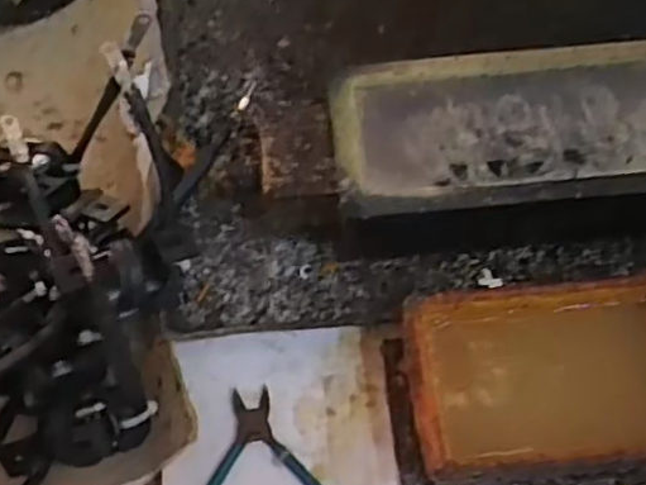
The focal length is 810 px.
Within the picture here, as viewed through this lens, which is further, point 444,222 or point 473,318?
point 444,222

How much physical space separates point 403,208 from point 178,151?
20.9 centimetres

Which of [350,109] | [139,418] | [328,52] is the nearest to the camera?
[139,418]

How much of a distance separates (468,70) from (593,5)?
0.760 feet

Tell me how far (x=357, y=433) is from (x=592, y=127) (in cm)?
29.6

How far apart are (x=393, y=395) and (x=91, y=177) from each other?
0.350 m

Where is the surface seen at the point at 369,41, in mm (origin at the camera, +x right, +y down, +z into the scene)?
(45, -192, 785)

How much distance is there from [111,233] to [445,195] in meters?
0.264

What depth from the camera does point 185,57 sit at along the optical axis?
785 millimetres

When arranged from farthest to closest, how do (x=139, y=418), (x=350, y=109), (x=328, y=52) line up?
(x=328, y=52), (x=350, y=109), (x=139, y=418)

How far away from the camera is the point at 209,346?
0.636 metres

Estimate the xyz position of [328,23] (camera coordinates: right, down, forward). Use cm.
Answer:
(0.5, -20.8, 78.3)

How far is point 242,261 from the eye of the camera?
0.672 meters

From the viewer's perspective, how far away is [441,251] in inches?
26.15

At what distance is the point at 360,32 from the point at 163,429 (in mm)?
421

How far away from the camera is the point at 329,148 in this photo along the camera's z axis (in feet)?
2.049

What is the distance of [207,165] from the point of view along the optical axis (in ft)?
2.195

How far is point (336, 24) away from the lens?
78.6cm

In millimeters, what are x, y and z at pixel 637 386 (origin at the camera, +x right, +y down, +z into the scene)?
(236, 108, 600)

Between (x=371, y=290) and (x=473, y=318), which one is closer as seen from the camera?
(x=473, y=318)

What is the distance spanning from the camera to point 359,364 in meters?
0.632

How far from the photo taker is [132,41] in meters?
0.620

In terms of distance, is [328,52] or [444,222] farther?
[328,52]
